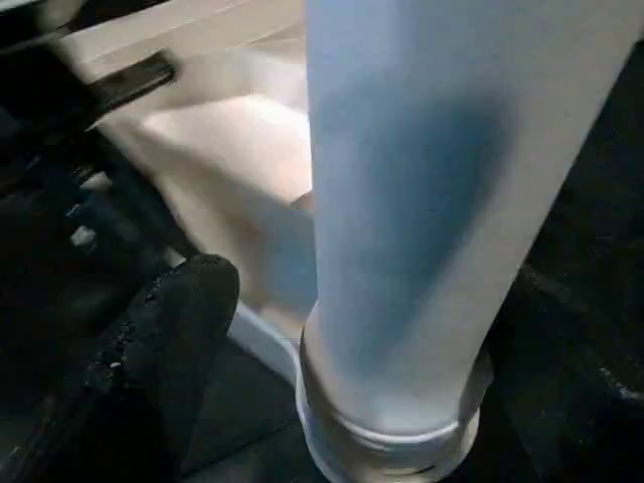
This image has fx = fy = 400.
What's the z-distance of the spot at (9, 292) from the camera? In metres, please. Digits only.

0.194

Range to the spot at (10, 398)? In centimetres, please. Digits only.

16.1

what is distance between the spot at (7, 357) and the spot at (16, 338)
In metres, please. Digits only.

0.009

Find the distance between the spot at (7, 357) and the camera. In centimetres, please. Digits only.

17.3

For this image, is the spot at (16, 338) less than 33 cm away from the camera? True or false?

true

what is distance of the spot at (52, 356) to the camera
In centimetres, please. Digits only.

17.5

